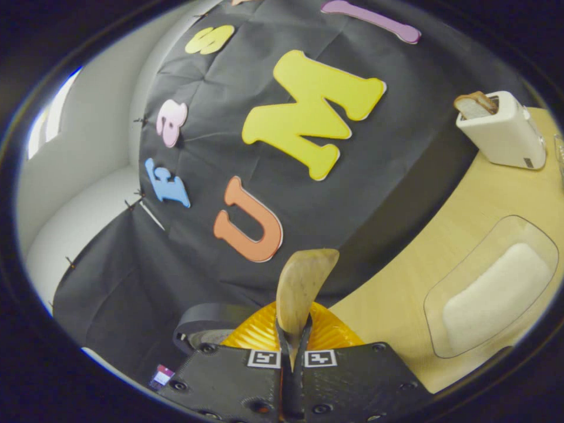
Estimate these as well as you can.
**What's the 3D distance the point at x=414, y=131 to the point at x=408, y=212?**
10.6in

**which one closer to camera, the point at x=239, y=124 or the point at x=171, y=296?**
the point at x=239, y=124

**What's the distance from my viewpoint to the point at x=238, y=355?**
2.3in

**I'm wondering how far the point at x=314, y=237 is from the point at x=239, y=124.**
18.9in

**Depth to the point at x=408, y=212, please.**
19.5in

